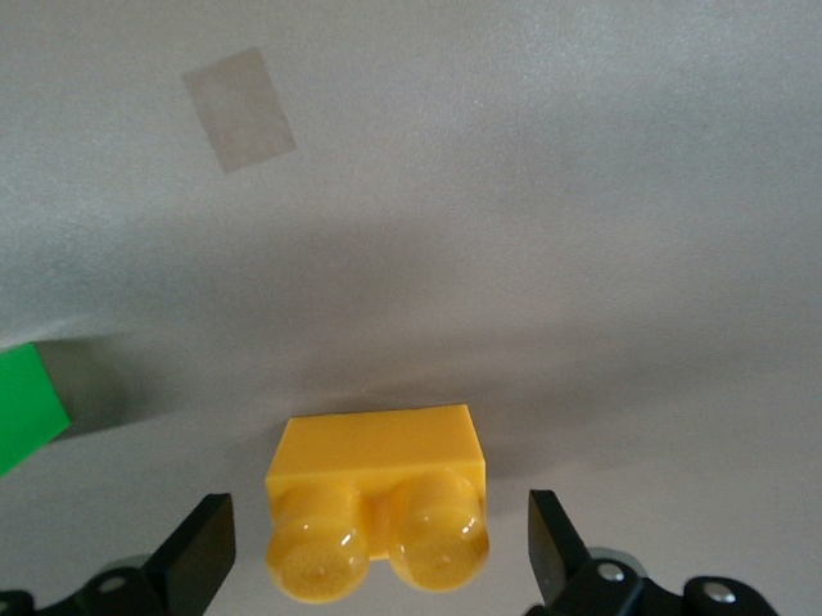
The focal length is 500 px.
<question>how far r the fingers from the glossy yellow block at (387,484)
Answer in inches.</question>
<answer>around 1.0 in</answer>
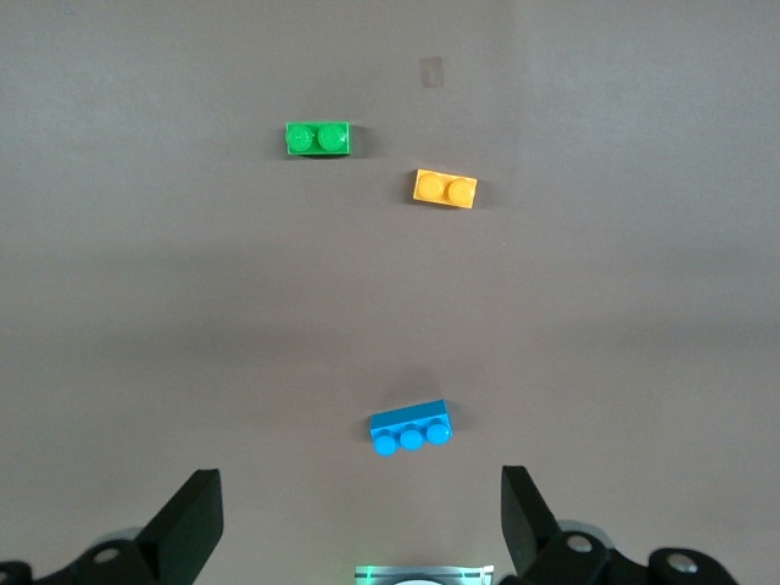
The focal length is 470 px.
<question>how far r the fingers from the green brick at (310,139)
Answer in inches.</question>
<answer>around 14.8 in</answer>
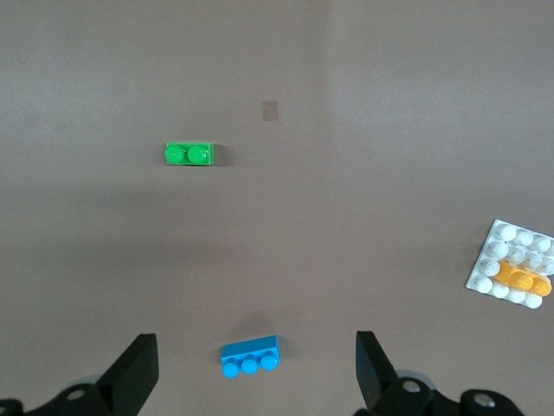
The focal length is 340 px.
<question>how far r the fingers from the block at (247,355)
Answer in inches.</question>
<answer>around 16.7 in</answer>
